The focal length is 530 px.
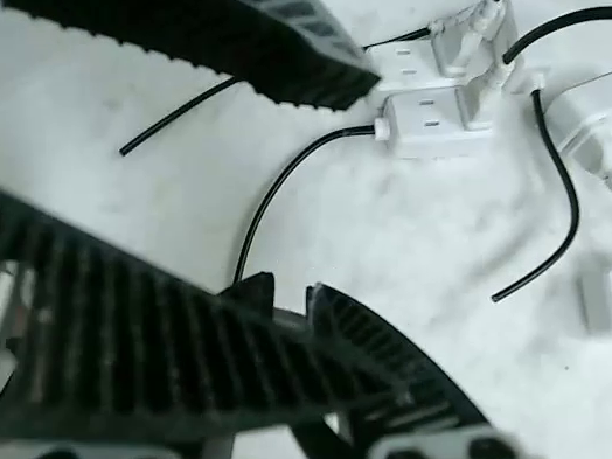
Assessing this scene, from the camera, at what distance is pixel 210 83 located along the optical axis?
27.4 centimetres

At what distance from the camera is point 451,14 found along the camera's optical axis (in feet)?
0.980

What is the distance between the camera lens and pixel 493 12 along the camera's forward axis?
0.243 meters

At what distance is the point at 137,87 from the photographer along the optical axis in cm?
27.0

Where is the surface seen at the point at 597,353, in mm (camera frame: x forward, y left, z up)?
(232, -126, -53)

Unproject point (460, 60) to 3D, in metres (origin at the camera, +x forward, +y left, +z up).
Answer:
(0.254, -0.075, 0.082)

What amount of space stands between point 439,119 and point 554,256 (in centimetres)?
8.1

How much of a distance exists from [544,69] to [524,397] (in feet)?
0.520

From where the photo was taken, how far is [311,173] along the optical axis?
0.847 feet

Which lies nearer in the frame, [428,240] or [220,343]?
[220,343]

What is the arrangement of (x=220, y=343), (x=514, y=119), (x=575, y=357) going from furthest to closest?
(x=514, y=119), (x=575, y=357), (x=220, y=343)

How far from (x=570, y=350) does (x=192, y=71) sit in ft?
0.738

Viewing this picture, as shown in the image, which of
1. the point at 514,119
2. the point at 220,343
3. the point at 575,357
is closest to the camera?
the point at 220,343

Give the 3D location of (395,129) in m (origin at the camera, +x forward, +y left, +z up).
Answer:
(0.253, -0.043, 0.048)

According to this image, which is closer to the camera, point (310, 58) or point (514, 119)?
point (310, 58)

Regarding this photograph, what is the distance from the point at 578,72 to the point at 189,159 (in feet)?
0.695

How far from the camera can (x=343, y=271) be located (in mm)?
242

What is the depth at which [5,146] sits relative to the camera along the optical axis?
0.254 m

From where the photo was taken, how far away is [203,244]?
0.242m

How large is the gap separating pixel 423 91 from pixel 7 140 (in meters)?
0.203

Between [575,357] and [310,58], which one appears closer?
[310,58]

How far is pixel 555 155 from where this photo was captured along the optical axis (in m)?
0.259

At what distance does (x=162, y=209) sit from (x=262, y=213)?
0.046m
